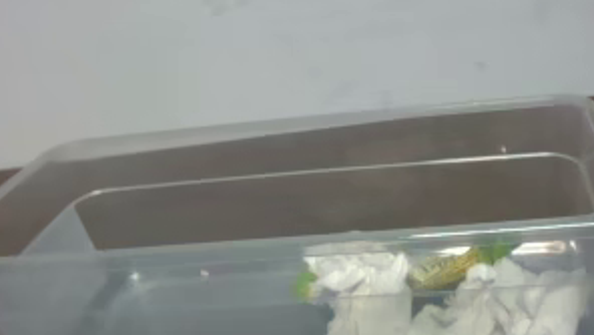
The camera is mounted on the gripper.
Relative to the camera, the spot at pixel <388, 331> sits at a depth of 11 in.
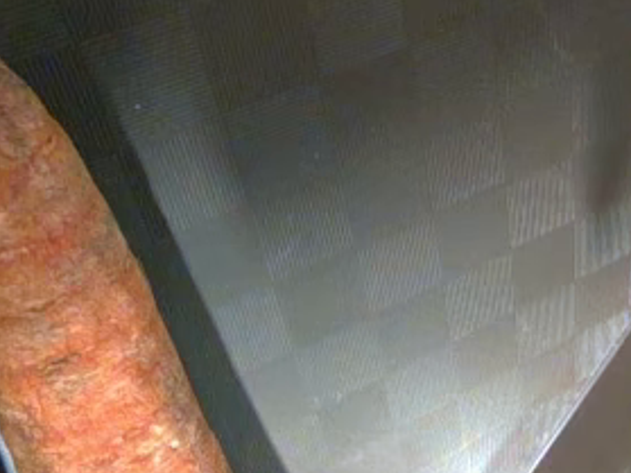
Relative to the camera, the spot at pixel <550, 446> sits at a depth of 5 in.
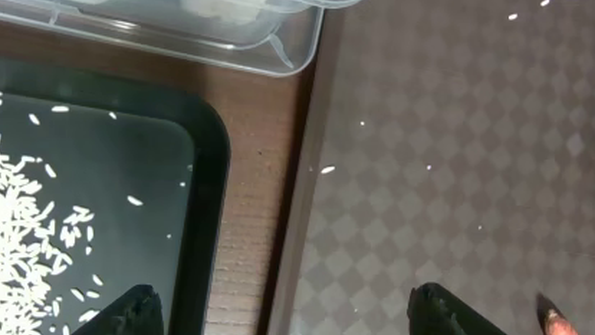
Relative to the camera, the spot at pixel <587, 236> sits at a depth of 12 in.
